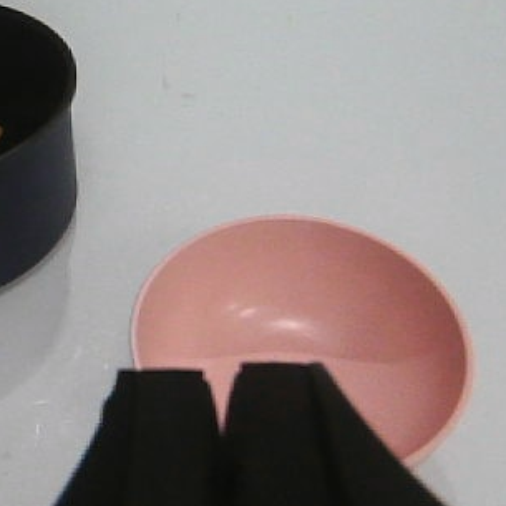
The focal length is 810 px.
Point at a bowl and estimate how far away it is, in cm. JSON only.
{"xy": [276, 287], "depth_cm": 39.0}
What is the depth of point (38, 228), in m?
0.406
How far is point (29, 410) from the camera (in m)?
0.361
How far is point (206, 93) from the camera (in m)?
0.556
